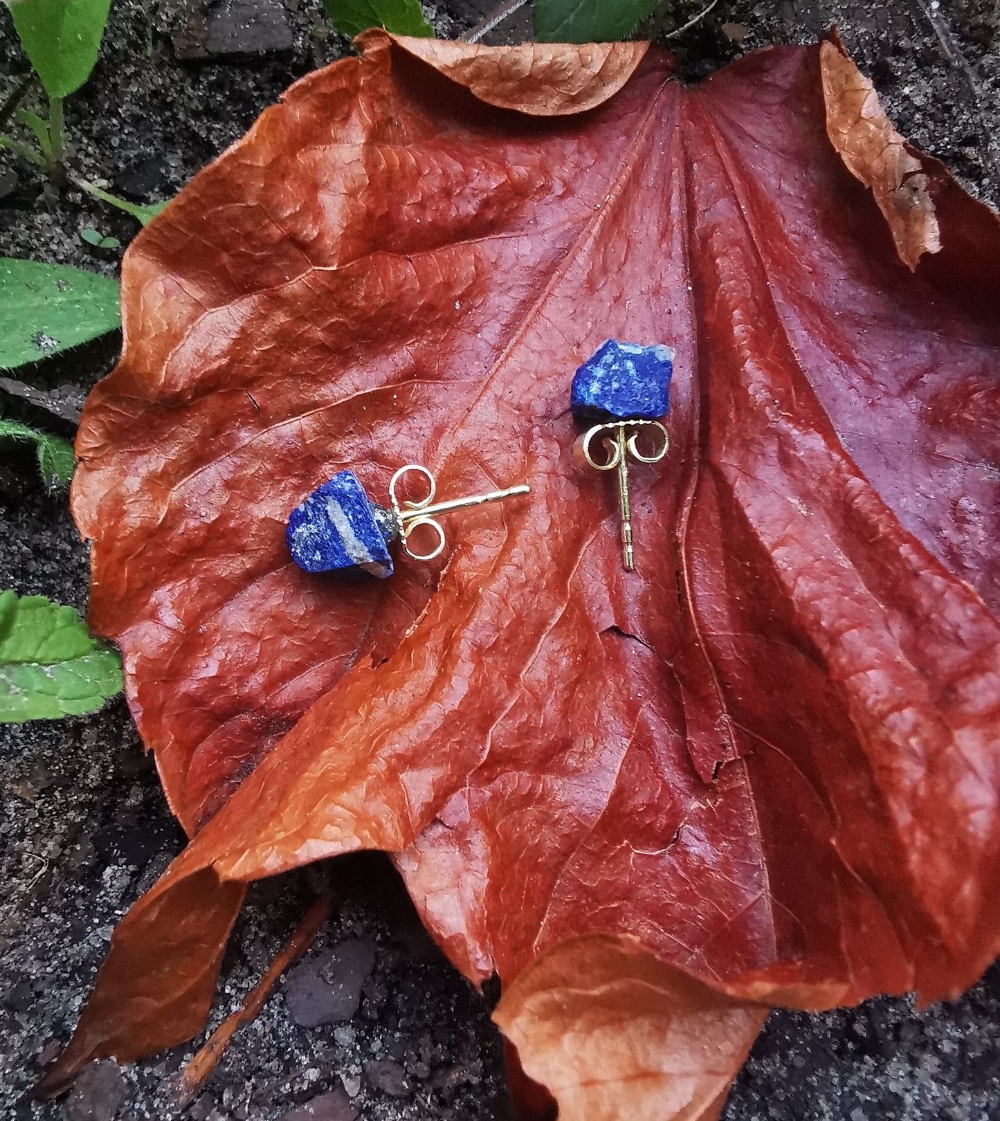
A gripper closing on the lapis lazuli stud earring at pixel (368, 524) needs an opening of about 0.7 cm.
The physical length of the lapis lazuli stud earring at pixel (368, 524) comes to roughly 1.6 cm.
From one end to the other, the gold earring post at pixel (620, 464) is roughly 1.0 cm.
